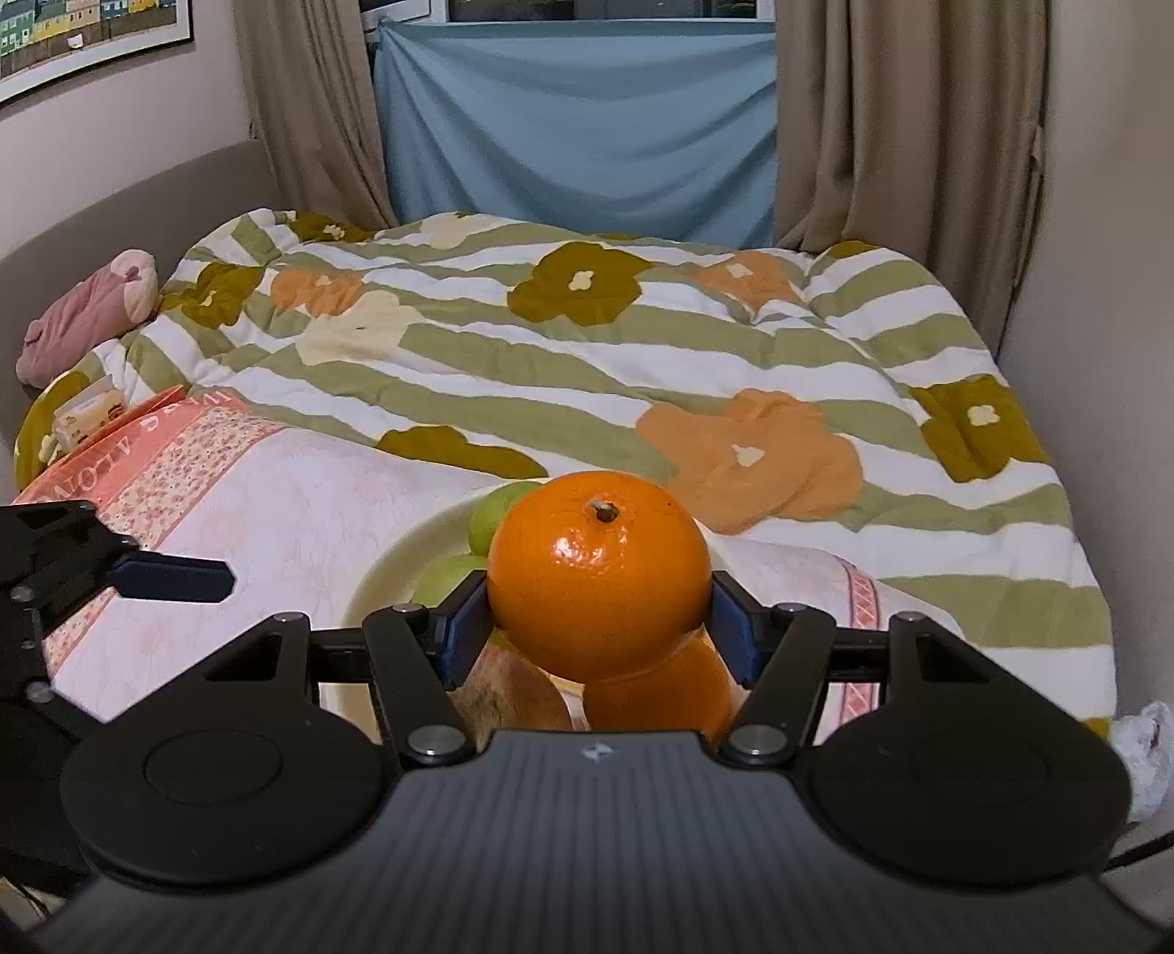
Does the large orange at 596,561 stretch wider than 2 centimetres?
Yes.
